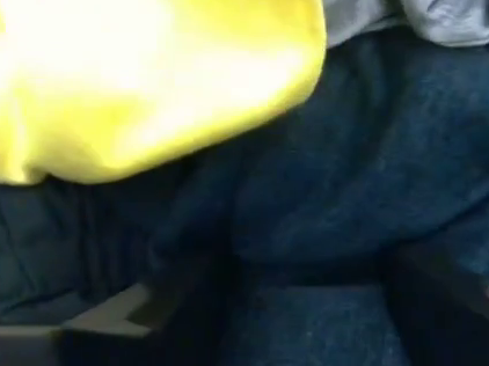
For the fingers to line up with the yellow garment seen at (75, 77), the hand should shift 4.8 cm to the left.
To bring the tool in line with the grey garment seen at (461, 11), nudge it right.
